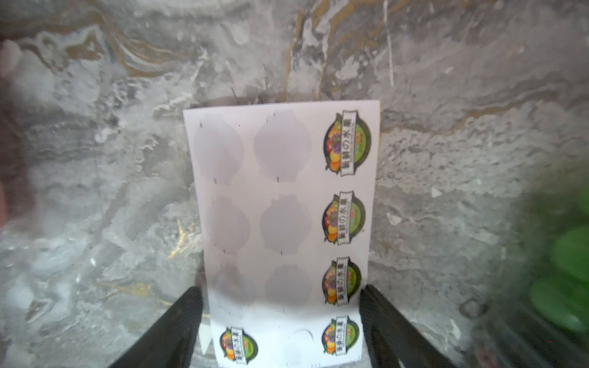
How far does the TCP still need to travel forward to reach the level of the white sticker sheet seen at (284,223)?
~0.8 centimeters

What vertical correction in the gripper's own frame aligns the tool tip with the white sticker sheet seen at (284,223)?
Up by 3.4 centimeters

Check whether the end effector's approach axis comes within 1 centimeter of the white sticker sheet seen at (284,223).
No

